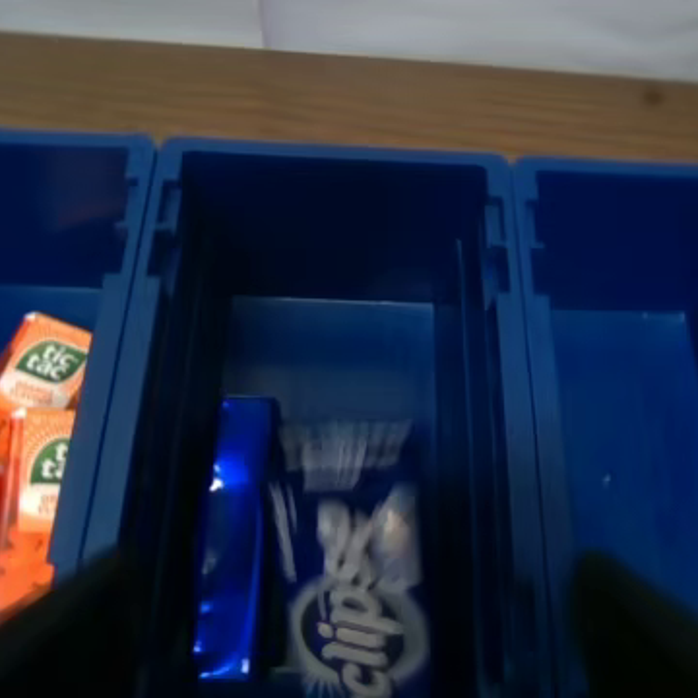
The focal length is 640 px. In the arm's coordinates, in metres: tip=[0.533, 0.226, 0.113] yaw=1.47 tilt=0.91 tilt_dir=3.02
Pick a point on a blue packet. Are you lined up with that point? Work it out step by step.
Blue packet: at (330, 580)
Spot straight below the gripper: (353, 588)
Error right in the picture: about -0.007 m
Error up in the picture: about 0.002 m
Picture right, in the arm's axes = (cos(yaw), sin(yaw)) = (cos(1.47), sin(1.47)) = (0.101, 0.995)
Picture up, in the arm's axes = (-sin(yaw), cos(yaw)) = (-0.995, 0.101)
Move = error right * picture right + error up * picture up = -0.007 * (0.101, 0.995) + 0.002 * (-0.995, 0.101) = (-0.003, -0.007) m
Goal = tip + move = (0.533, 0.226) + (-0.003, -0.007) = (0.530, 0.219) m
Distance to move = sqrt((-0.003)^2 + (-0.007)^2) = 0.008 m
Lined up (within 0.02 m)? 0.008 < 0.02, so yes
